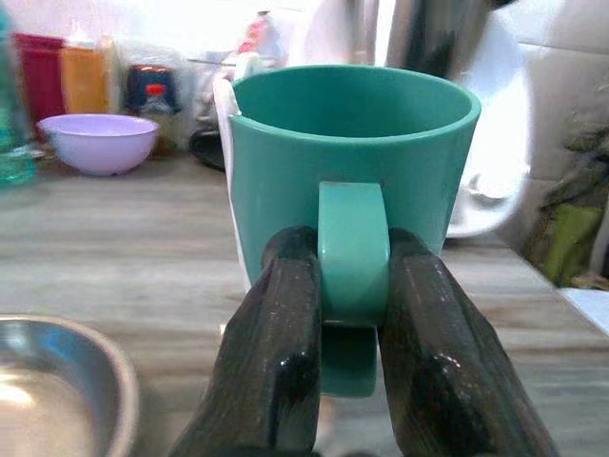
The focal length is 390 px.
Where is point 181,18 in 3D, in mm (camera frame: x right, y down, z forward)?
(-196, -330, 620)

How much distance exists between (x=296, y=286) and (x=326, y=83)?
10.7 cm

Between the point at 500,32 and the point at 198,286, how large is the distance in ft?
1.424

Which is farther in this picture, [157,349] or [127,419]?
[157,349]

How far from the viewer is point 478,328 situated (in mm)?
62

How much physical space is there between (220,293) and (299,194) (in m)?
0.228

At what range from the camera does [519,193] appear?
410 millimetres

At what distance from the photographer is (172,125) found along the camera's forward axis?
24.05 inches

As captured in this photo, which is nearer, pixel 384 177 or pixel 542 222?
pixel 384 177

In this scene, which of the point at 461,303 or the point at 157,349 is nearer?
the point at 461,303

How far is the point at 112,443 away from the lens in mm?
160

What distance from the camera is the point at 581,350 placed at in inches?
11.33

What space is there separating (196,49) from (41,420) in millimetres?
594

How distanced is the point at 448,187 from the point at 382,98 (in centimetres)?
6.2

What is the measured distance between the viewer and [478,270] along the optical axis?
391 millimetres

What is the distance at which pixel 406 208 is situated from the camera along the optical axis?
0.334 ft

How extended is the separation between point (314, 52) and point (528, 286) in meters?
0.355

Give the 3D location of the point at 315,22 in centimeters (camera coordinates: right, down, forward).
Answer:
(1.5, -25.1, 48.1)

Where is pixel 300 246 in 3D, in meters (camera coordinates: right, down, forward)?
(-0.001, 0.005, 0.080)

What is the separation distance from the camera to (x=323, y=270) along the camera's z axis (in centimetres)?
7.6

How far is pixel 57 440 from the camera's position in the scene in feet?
0.569

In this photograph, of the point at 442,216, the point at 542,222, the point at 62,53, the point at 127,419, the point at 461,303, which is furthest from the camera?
the point at 542,222

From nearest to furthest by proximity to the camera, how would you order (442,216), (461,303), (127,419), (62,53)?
1. (461,303)
2. (442,216)
3. (127,419)
4. (62,53)
